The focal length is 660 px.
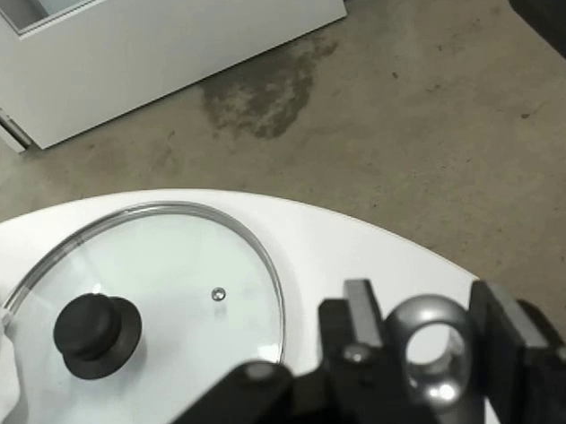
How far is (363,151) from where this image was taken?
1.54 m

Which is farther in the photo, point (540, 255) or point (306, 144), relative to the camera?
point (306, 144)

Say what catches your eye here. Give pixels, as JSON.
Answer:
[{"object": "spoon", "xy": [444, 402]}]

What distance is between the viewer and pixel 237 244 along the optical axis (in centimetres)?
49.1

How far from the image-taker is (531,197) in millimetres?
1308

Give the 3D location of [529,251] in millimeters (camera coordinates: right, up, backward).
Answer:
(472, -76, -1245)

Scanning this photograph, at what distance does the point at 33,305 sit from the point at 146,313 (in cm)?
10.8

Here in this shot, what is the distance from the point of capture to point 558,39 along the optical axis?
0.984ft

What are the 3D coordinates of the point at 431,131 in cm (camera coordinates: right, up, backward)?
(33.8, 18.2, -149.7)

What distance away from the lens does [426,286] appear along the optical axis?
419mm

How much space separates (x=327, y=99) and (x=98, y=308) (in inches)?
51.70

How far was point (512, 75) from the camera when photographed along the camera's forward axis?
4.937 feet

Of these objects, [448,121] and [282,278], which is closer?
[282,278]

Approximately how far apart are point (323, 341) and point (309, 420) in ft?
0.08

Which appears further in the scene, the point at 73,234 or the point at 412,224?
the point at 412,224

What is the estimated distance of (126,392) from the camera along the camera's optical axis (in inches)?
17.83

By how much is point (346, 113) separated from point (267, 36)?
375mm

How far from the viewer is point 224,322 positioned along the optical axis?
45.6 centimetres
